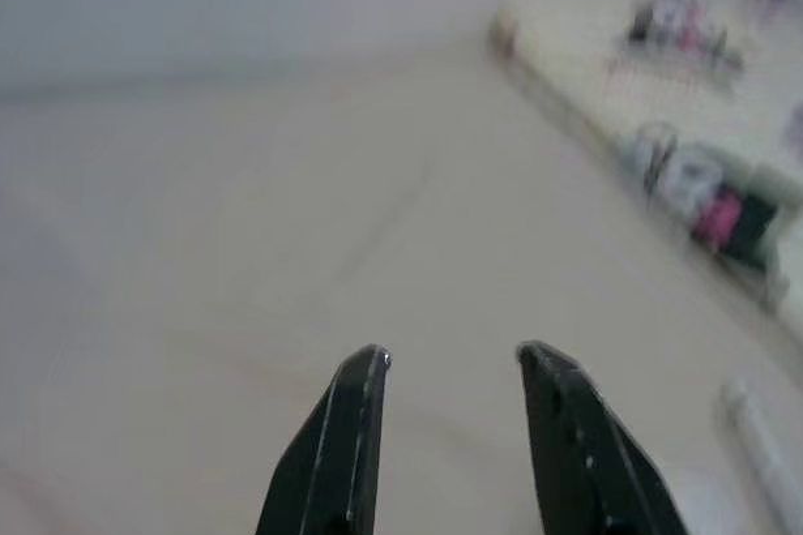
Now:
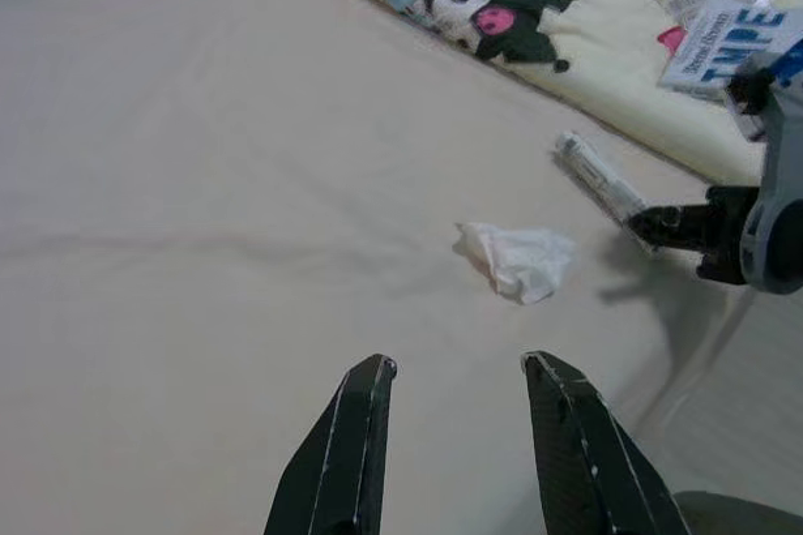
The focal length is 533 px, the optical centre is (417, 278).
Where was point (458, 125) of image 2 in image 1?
[652, 325]
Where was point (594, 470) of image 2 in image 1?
on the gripper
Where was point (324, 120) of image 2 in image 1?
[527, 287]
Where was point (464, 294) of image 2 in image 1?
out of view
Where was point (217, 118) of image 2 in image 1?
[437, 261]
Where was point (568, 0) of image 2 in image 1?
out of view
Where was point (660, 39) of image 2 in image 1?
out of view
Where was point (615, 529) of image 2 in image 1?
on the gripper
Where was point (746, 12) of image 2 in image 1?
out of view
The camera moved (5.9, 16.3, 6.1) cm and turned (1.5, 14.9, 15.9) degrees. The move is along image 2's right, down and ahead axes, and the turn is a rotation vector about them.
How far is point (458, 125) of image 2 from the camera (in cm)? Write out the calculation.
Match in image 1: (652, 325)
Lens distortion: small
Corrected for the turn = (652, 325) rotated by (-1.5, -14.9, -15.9) degrees = (507, 292)
Parallax in y = 292 - 125 = 167 px
Pixels from centre = 292 - 278 = 14 px
Depth = (focal length · move down - pixels from centre · move ahead) / parallax = (533 · 16.3 - 14 · 6.1) / 167 = (8687.9 - 85.4) / 167 = 8602.5 / 167 = 51.5 cm
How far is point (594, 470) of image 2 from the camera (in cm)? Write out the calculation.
Match in image 1: it moves with the camera, so can't triangulate
Estimated depth ≈ 7.3 cm
